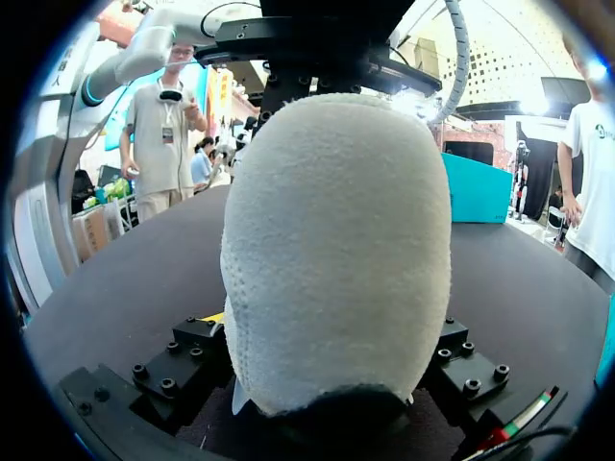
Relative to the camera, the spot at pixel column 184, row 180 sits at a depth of 92 centimeters.
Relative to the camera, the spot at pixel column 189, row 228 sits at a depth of 32 centimeters.
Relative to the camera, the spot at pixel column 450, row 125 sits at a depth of 460 centimeters.
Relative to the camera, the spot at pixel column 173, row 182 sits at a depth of 82 centimeters.
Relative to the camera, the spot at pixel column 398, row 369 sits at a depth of 4 centimeters.
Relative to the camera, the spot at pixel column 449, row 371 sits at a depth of 5 centimeters.
